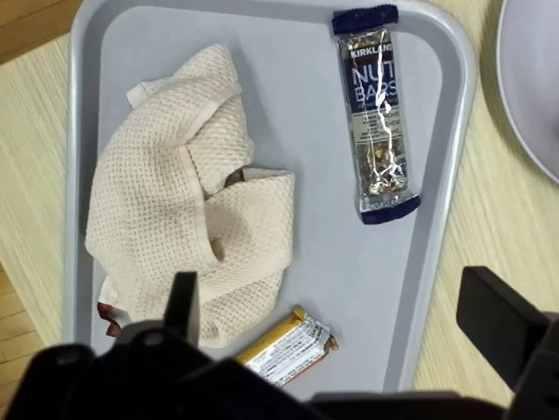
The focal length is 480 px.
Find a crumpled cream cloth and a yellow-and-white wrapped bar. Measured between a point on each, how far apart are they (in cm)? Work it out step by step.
Crumpled cream cloth: at (154, 206), depth ≈ 35.6 cm
Yellow-and-white wrapped bar: at (287, 349), depth ≈ 40.3 cm
Offset in the image plane ≈ 15.5 cm
Depth offset = 40.3 − 35.6 = 4.7 cm
Distance = √(offset in the image plane² + depth offset²) = √(15.5² + 4.7²) = 16.2 cm
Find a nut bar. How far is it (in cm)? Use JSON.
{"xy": [375, 113], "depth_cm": 35.8}
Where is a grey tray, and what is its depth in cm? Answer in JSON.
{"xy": [320, 252], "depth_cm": 40.6}
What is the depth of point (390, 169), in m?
0.37
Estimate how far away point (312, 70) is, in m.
0.37
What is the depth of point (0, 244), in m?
0.43
